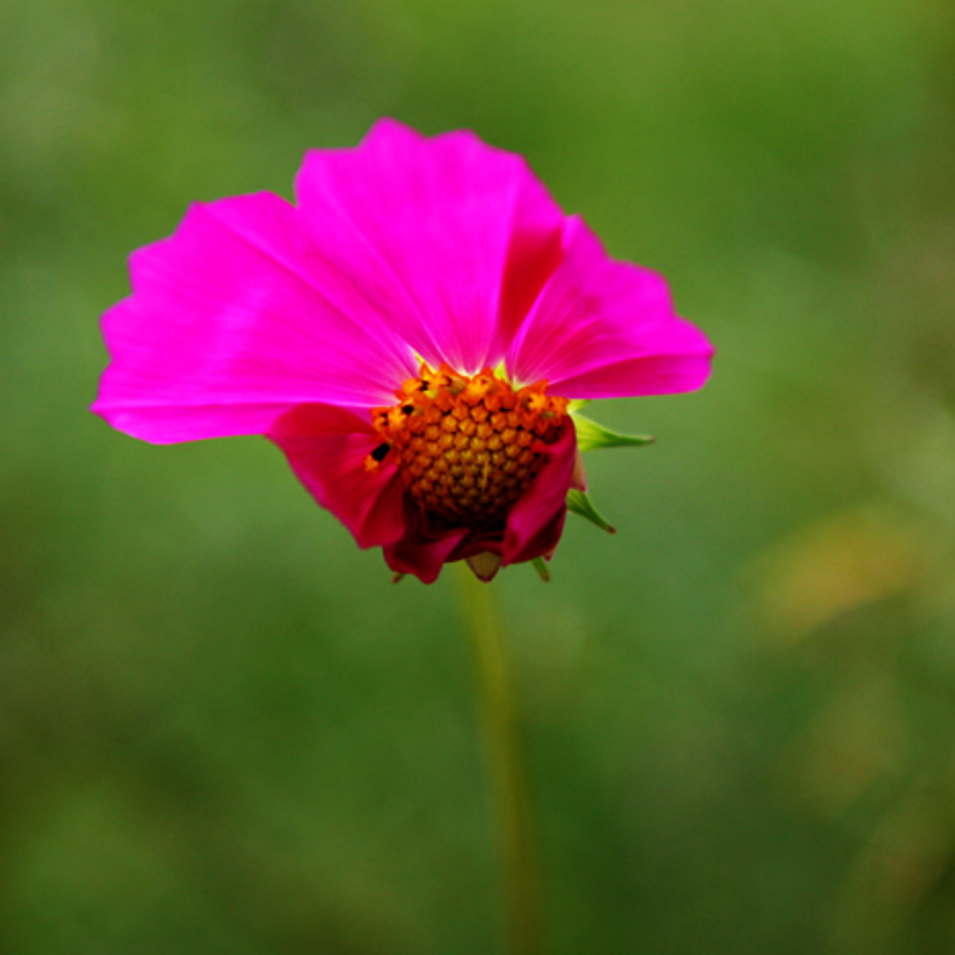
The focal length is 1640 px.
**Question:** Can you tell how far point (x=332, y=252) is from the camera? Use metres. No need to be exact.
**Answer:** Around 0.14 metres.

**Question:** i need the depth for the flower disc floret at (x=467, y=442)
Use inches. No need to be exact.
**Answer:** It's 6 inches away.

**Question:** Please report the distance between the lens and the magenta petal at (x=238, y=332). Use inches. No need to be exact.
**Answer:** Looks like 6 inches.

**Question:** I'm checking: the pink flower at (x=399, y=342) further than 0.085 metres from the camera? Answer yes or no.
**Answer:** Yes

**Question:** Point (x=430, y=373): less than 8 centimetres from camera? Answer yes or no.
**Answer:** No

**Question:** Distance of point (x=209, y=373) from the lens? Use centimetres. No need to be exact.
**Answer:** It's 14 centimetres away.

